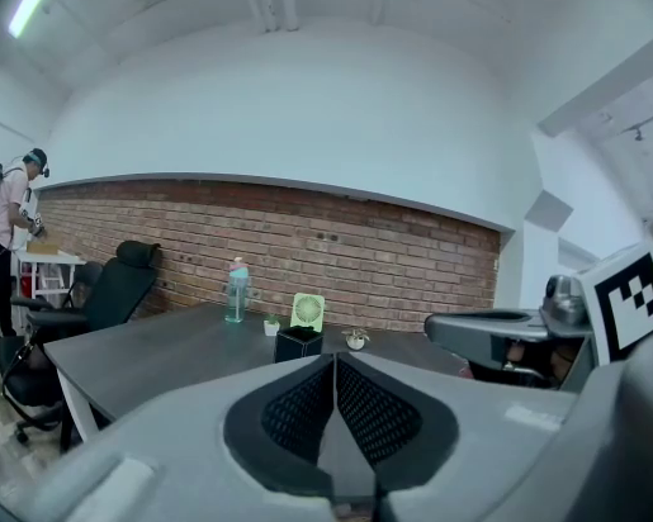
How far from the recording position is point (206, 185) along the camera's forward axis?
3.388 feet

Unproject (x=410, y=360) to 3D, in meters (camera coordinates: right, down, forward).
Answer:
(0.303, 0.368, 0.617)

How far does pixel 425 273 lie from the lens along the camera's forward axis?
3.248 feet

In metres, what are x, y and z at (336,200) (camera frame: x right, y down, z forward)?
(0.053, -0.330, 1.013)

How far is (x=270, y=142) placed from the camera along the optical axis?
890 millimetres

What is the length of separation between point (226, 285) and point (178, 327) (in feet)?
1.43

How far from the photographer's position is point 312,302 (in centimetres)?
84.5

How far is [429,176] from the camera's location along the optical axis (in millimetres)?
868

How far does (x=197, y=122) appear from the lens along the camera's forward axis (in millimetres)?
906

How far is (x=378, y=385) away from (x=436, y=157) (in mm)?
1164

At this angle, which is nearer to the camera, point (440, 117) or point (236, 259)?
point (236, 259)

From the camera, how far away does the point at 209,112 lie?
906mm

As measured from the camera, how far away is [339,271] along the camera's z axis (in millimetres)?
1000

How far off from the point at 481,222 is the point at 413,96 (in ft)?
2.87

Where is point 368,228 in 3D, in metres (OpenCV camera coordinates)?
(0.225, -0.176, 1.005)

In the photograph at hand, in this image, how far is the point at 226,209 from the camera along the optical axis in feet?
3.36

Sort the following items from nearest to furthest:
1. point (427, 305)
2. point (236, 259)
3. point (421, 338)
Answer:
1. point (236, 259)
2. point (421, 338)
3. point (427, 305)

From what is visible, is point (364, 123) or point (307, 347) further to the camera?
point (364, 123)

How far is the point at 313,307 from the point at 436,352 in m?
0.57

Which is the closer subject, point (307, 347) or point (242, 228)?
point (307, 347)

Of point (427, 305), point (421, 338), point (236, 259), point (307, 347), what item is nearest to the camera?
point (307, 347)

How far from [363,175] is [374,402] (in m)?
0.95

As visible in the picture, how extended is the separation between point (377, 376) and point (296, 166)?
0.97 metres
